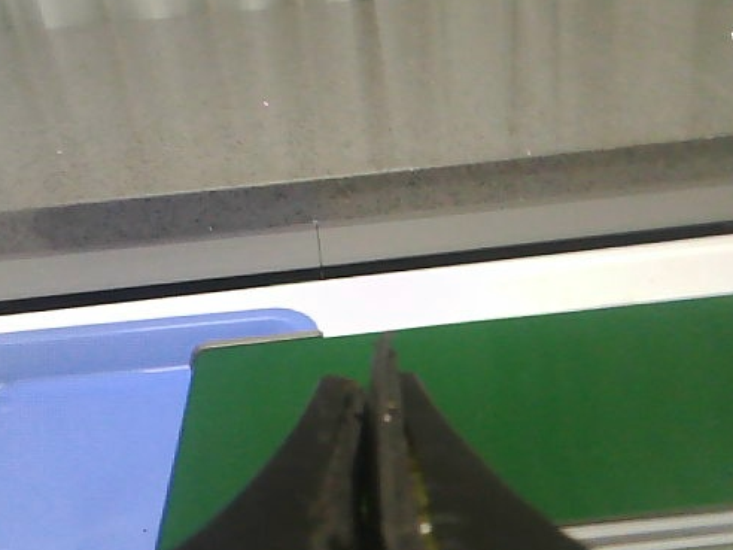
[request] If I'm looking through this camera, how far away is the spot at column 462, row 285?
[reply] Somewhere near 60.7 centimeters.
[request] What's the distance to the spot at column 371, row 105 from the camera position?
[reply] Estimated at 72.1 centimeters.
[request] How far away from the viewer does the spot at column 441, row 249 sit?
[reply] The spot at column 441, row 249 sits about 62.5 centimeters away.
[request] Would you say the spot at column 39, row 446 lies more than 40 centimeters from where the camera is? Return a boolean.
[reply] true
